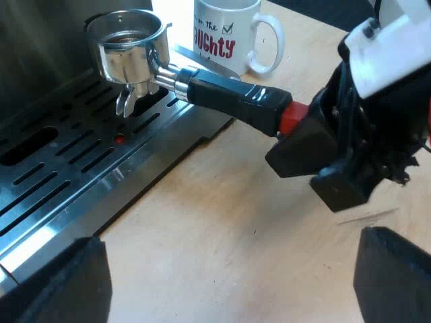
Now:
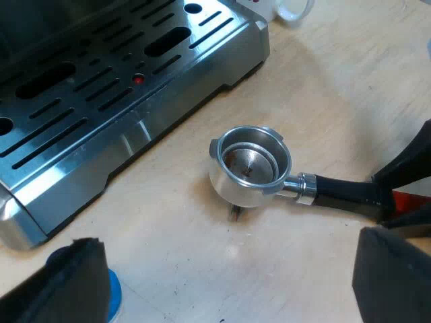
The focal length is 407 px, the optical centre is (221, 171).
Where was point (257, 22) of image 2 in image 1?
[230, 78]
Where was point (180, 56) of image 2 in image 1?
[158, 114]
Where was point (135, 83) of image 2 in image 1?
[116, 143]
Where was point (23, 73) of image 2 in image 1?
[7, 140]
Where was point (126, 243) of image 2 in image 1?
[113, 302]
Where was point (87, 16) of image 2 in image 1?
[68, 82]
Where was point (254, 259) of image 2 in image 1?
[241, 309]
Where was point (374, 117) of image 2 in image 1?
hidden
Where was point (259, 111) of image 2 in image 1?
[238, 160]
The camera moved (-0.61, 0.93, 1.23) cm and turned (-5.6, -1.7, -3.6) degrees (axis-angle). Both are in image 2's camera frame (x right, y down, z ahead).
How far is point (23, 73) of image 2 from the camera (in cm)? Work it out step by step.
Same point in image 1: (7, 140)
Lens distortion: small
With the camera's turn undone = (7, 140) rotated by (5.6, 1.7, 3.6) degrees = (23, 87)
Disparity in y = 87 - 73 = 14 px
Pixels from centre = 87 - 171 = -84 px
Depth = (focal length × move down - pixels from centre × move ahead) / disparity = (407 × 0.93 - (-84) × 1.23) / 14 = (378.51 - (-103.32)) / 14 = 481.83 / 14 = 34.4 cm
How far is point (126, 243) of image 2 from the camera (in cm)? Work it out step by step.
Same point in image 1: (113, 302)
Lens distortion: small
With the camera's turn undone = (113, 302) rotated by (5.6, 1.7, 3.6) degrees = (122, 252)
Disparity in y = 252 - 243 = 9 px, too small to triangulate
Depth by eye ≈ 33.1 cm
